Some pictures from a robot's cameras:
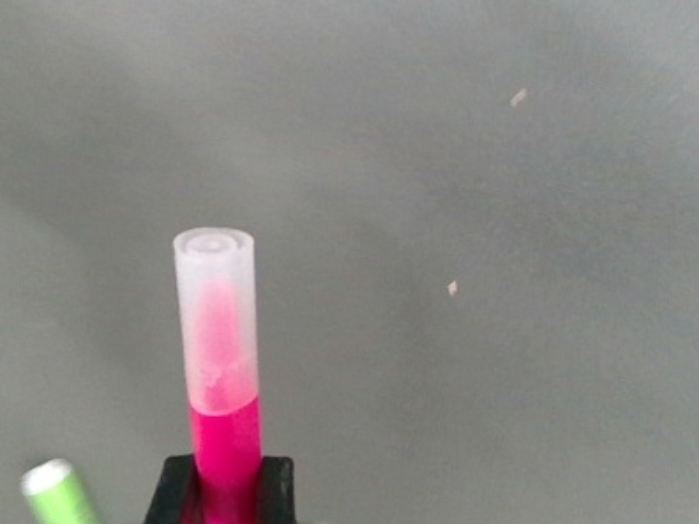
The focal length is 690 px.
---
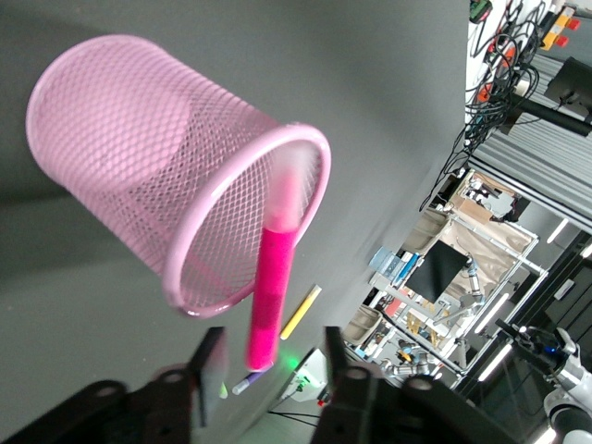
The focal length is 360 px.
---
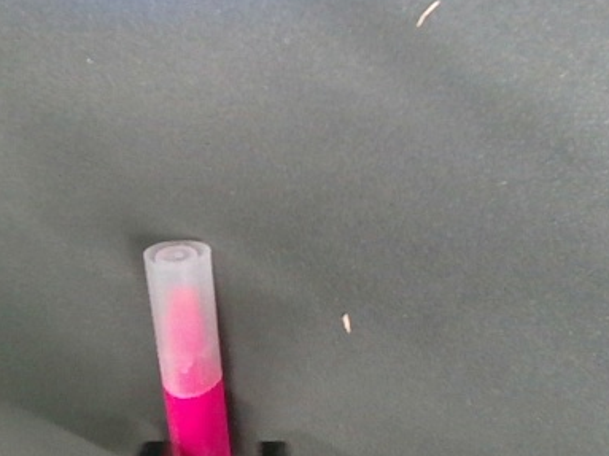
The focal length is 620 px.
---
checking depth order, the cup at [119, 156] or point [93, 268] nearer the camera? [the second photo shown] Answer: The cup at [119, 156].
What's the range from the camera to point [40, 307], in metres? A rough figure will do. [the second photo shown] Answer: About 0.20 m.
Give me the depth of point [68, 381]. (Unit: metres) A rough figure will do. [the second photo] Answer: About 0.26 m.
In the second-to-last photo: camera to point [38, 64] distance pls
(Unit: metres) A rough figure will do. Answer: About 0.13 m.
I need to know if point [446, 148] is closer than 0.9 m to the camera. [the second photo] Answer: No.
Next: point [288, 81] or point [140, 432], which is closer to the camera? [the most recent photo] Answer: Point [288, 81].
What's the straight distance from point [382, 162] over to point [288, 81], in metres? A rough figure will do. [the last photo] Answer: About 0.03 m.
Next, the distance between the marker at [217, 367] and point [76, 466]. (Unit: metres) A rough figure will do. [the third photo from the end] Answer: About 0.23 m.
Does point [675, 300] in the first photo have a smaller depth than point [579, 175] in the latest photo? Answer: No.
